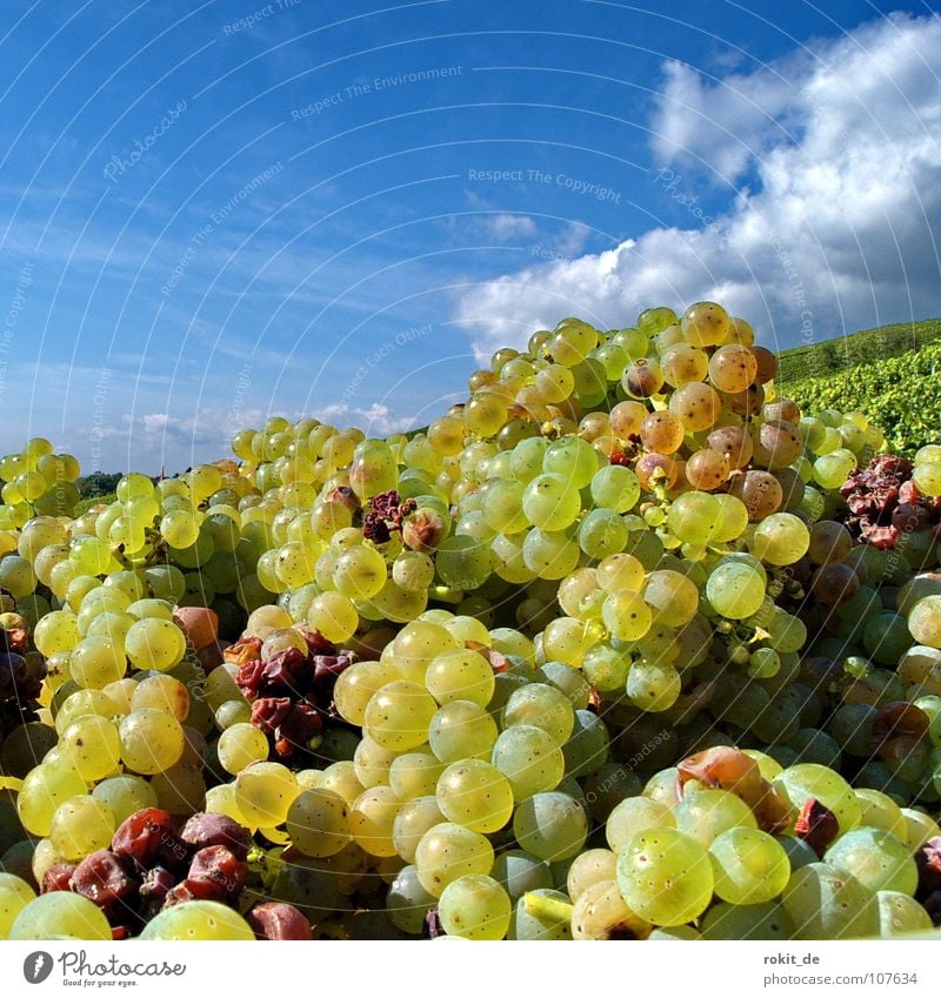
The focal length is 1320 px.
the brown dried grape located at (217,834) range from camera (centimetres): 25
